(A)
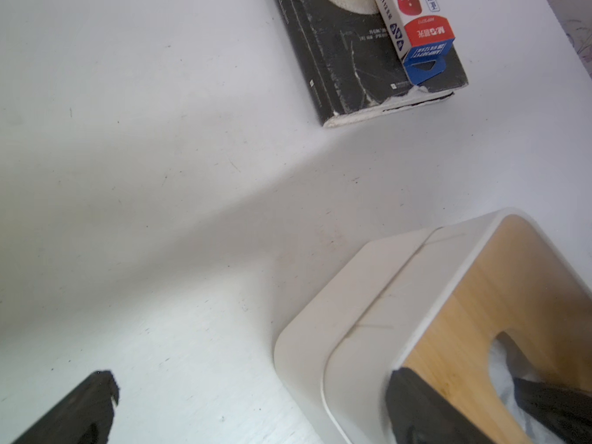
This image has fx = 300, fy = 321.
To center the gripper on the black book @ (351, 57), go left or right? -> Going by the photo, right.
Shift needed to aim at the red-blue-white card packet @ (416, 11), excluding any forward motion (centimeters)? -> That's 13.3 cm right and 11.9 cm up.
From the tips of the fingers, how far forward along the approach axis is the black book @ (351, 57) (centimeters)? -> It's 19.7 cm.
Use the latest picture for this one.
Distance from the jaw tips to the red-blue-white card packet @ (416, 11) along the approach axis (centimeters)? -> Approximately 22.1 cm.
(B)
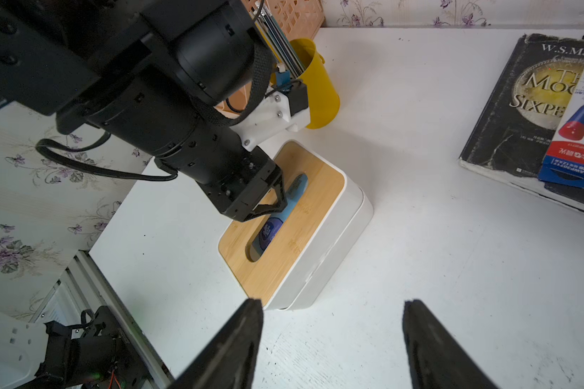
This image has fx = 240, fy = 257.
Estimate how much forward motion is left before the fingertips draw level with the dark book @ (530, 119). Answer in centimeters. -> Close to 25.1 cm.
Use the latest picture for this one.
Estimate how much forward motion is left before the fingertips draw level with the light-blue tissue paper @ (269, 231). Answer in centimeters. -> Around 16.8 cm forward.
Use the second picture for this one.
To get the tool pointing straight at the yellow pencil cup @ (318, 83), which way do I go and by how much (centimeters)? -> Jog 1.8 cm left and 3.9 cm up.
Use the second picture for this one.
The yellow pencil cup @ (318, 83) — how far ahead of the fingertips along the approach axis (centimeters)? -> Around 36.1 cm to go.
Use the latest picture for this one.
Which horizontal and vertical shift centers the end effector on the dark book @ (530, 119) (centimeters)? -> 26.4 cm right and 1.0 cm up, then it's aligned.
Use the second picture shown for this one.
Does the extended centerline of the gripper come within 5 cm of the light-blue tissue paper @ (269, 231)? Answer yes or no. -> No
